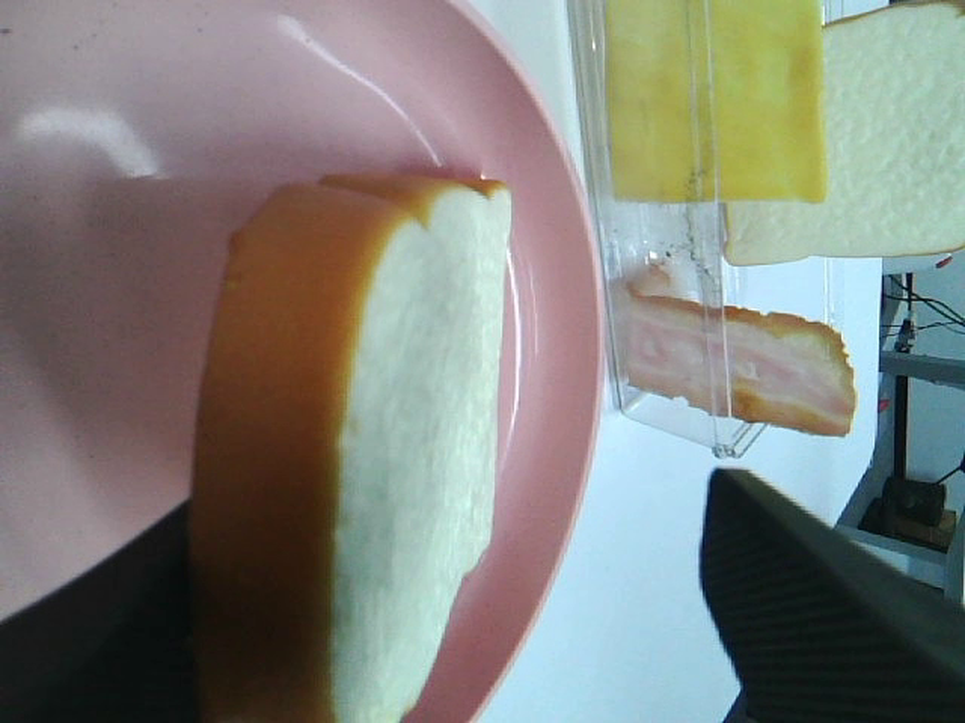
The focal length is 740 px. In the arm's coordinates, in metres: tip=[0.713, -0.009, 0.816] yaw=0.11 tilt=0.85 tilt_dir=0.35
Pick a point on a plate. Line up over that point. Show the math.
Plate: pixel (156, 116)
Where the gripper would land: (218, 420)
Error right in the image ~ -0.011 m
Error up in the image ~ 0.067 m
Image right, in the arm's axes = (cos(yaw), sin(yaw)) = (cos(0.11), sin(0.11)) = (0.994, 0.110)
Image up, in the arm's axes = (-sin(yaw), cos(yaw)) = (-0.110, 0.994)
Move = error right * image right + error up * image up = -0.011 * (0.994, 0.110) + 0.067 * (-0.110, 0.994) = (-0.018, 0.065) m
Goal = tip + move = (0.713, -0.009) + (-0.018, 0.065) = (0.695, 0.056) m
Length of the move = sqrt((-0.018)**2 + 0.065**2) = 0.067 m
Already lined up (within 0.02 m)? 0.067 >= 0.02, so no
